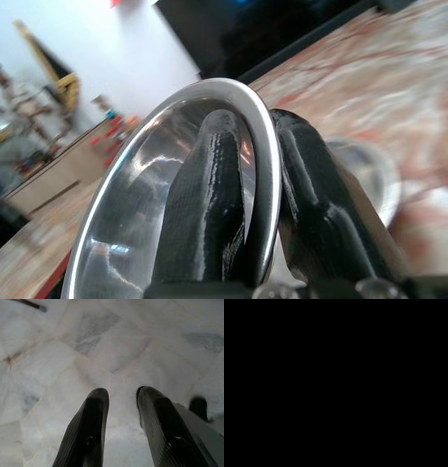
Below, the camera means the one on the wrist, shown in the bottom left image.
How far away does the tiled floor at (116, 344) sit from the point where this was shot? Answer in inches.
Answer:
It's 26.7 in away.
What's the z-distance of the spot at (61, 408) from the camera? Answer in inches.
Answer:
It's about 27.6 in away.
Distance of the spot at (76, 337) from the lens? Answer in inches.
Answer:
27.6 in from the camera.
From the camera, how far is the spot at (108, 343)? Answer in inches.
Answer:
26.9 in from the camera.
Estimate depth: the spot at (47, 360). Answer in inches.
Answer:
Looks like 28.3 in.
For this image, determine the depth of the spot at (29, 429). Answer in inches.
Answer:
28.3 in.
